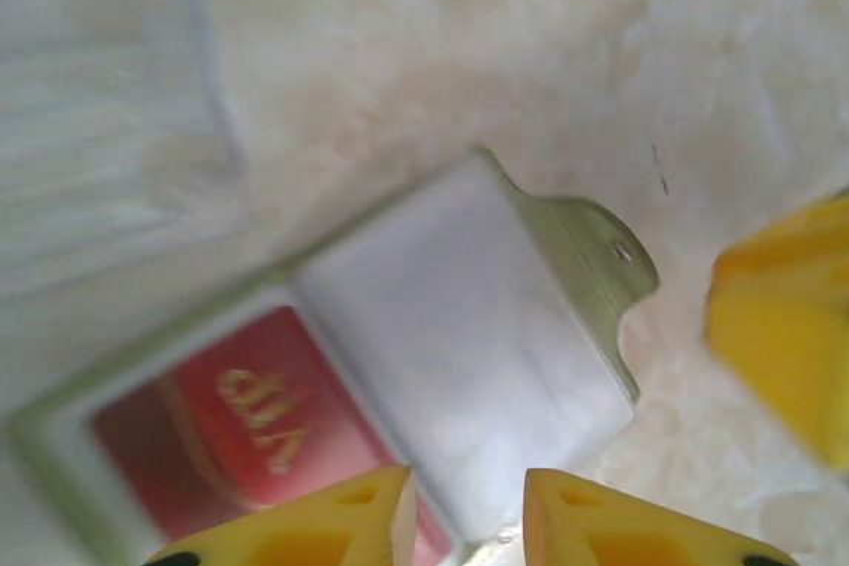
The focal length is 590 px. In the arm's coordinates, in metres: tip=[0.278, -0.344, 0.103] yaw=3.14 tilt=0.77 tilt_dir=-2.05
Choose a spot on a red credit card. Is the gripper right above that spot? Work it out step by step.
Red credit card: pixel (245, 428)
Going straight down, the gripper lands at: (359, 460)
Gap right in the picture ≈ -0.030 m
Gap up in the picture ≈ 0.008 m
Picture right, in the arm's axes = (cos(yaw), sin(yaw)) = (cos(3.14), sin(3.14)) = (-1.000, 0.002)
Picture up, in the arm's axes = (-sin(yaw), cos(yaw)) = (-0.002, -1.000)
Move = gap right · picture right + gap up · picture up = -0.030 · (-1.000, 0.002) + 0.008 · (-0.002, -1.000) = (0.030, -0.008) m
Target = tip + move = (0.278, -0.344) + (0.030, -0.008) = (0.308, -0.352) m
Distance to move = √(0.030² + (-0.008)²) = 0.031 m
Lined up (within 0.02 m)? 0.031 ≥ 0.02, so no
